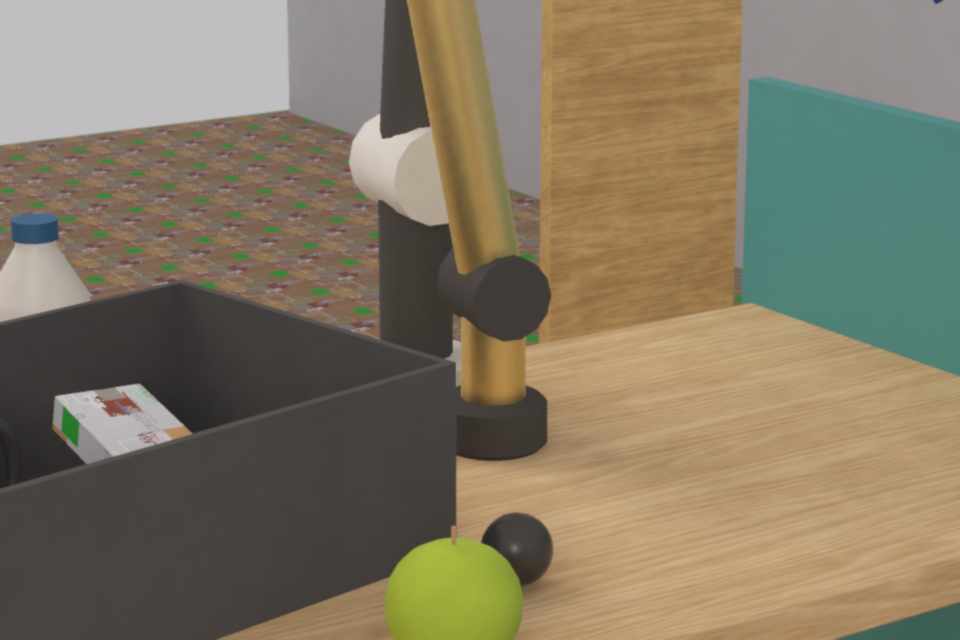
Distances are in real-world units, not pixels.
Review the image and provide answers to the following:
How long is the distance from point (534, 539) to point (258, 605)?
0.163 m

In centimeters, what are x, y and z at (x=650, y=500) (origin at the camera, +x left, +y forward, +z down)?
(-10.9, 155.8, 11.5)

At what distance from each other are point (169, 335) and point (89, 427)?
201mm

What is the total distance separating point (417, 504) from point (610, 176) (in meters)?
2.660

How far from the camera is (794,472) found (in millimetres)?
1609

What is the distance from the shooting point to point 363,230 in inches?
213.56

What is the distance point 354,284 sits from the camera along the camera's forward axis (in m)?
4.988

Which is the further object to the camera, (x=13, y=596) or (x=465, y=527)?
(x=465, y=527)

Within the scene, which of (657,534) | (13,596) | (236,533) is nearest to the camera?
(13,596)

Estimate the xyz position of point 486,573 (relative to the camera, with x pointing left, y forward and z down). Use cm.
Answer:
(-0.3, 128.1, 13.3)

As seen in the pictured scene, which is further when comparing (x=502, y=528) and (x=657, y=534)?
(x=657, y=534)

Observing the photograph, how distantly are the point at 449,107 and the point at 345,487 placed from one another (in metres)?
0.294

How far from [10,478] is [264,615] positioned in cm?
18.9

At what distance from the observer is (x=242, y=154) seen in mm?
6184

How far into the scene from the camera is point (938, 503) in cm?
155.3

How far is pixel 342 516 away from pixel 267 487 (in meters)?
0.063

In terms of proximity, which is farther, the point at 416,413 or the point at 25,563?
the point at 416,413

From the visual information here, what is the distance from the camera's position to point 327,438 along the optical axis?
1.375 meters

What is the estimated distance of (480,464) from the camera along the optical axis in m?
1.623

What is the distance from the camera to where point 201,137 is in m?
6.384

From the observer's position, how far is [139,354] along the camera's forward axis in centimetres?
159.4

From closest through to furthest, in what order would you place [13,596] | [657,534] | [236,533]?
[13,596] < [236,533] < [657,534]

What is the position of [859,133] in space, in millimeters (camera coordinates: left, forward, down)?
(-289, 1862, -142)
